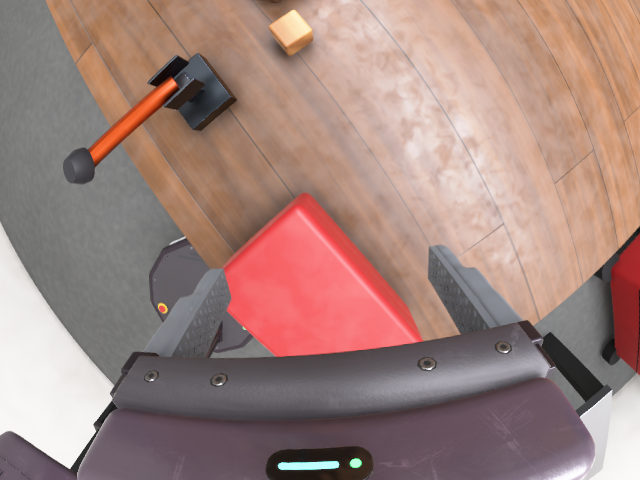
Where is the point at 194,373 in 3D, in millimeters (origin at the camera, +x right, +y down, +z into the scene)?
(-33, 35, 70)

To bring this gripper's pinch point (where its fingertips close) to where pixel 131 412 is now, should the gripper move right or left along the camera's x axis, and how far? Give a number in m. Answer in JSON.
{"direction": "left", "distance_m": 0.049}

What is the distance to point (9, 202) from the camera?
133.0cm

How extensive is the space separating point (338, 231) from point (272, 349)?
0.20 m

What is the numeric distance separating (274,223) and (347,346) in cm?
19.6

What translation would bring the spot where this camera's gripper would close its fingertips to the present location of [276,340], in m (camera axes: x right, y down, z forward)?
(-0.064, 0.122, 0.247)

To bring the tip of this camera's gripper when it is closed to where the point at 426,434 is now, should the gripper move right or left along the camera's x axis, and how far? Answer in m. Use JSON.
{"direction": "right", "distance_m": 0.016}

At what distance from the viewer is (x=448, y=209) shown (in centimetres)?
48.1

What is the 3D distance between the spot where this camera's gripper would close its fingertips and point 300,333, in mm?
267

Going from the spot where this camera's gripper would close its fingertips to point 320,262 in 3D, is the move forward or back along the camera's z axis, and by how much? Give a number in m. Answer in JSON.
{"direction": "forward", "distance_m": 0.212}

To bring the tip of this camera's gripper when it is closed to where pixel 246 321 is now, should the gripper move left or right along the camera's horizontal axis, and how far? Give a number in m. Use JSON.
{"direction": "left", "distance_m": 0.104}

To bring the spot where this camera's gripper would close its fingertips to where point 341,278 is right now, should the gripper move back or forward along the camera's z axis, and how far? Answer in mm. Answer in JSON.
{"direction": "forward", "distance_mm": 217}

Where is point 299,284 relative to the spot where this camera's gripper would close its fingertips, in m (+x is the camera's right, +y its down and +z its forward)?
(-0.029, 0.038, 0.221)

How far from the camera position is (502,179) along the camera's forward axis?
46.2cm

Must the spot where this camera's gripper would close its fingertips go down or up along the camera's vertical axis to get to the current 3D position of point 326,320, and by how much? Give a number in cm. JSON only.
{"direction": "down", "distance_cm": 8.8}

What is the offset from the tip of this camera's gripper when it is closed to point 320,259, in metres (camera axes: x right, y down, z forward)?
(-0.003, 0.005, 0.211)

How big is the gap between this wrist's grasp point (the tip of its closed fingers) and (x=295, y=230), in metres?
0.21

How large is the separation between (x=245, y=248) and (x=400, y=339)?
0.24 m

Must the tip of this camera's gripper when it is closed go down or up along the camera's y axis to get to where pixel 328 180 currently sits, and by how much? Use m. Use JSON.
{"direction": "up", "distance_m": 0.111}

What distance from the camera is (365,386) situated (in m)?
0.06
